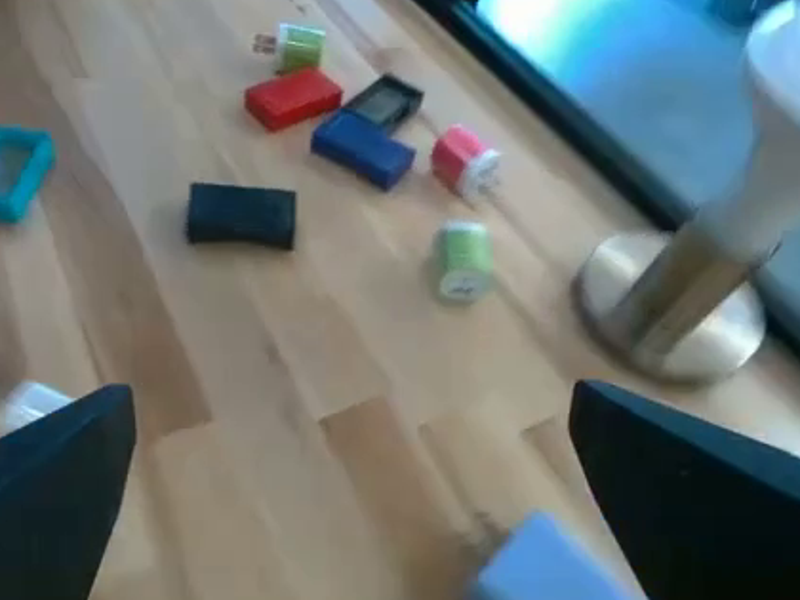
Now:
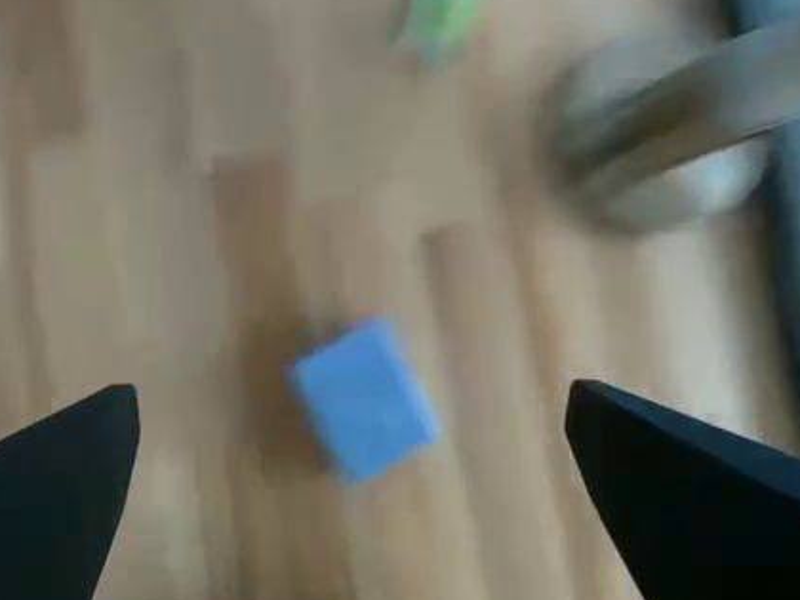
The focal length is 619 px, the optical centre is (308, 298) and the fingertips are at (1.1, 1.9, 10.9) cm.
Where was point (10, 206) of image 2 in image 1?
[150, 499]
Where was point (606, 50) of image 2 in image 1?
[594, 257]
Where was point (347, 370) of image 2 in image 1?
[534, 572]
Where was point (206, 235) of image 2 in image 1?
[338, 480]
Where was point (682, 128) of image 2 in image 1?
[696, 283]
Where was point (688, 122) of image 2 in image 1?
[701, 273]
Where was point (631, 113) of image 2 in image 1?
[648, 289]
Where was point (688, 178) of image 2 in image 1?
[721, 325]
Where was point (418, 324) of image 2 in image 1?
[563, 516]
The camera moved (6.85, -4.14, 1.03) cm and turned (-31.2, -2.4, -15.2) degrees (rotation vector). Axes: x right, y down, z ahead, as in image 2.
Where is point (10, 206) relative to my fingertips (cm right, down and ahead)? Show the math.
Same point in image 1: (150, 499)
Lens distortion: small
Without the rotation = (150, 499) rotated by (31.2, 2.4, 15.2) degrees = (177, 112)
Parallax in x = 177 − 10 = 167 px
Pixels from centre = 177 − 308 = -131 px
Depth = (focal length × move right − pixels from centre × move ahead) / parallax = (619 × 6.85 − (-131) × 1.03) / 167 = (4240.15 − (-134.93)) / 167 = 4375.08 / 167 = 26.2 cm
Right of the camera = (x − centre x) × depth / focal length = (10 − 308) × 26.2 / 619 = -12.6 cm
Down from the camera = (y − centre y) × depth / focal length = (206 − 298) × 26.2 / 619 = -3.9 cm
Offset = (right, down, depth) − fingertips = (-12.6, -3.9, 26.2) − (1.1, 1.9, 10.9) = (-13.7, -5.8, 15.3) cm
Would the fingertips close on that exact spot? no
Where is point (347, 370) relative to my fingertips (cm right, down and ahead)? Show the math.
Same point in image 1: (534, 572)
Lens distortion: small
Without the rotation = (534, 572) rotated by (31.2, 2.4, 15.2) degrees = (509, 271)
Parallax in x = 509 − 347 = 162 px
Pixels from centre = 509 − 308 = 201 px
Depth = (focal length × move right − pixels from centre × move ahead) / parallax = (619 × 6.85 − 201 × 1.03) / 162 = (4240.15 − 207.03) / 162 = 4033.12 / 162 = 24.9 cm
Right of the camera = (x − centre x) × depth / focal length = (347 − 308) × 24.9 / 619 = 1.6 cm
Down from the camera = (y − centre y) × depth / focal length = (370 − 298) × 24.9 / 619 = 2.9 cm
Offset = (right, down, depth) − fingertips = (1.6, 2.9, 24.9) − (1.1, 1.9, 10.9) = (0.5, 1.0, 14.0) cm
Would the fingertips close on that exact spot? no
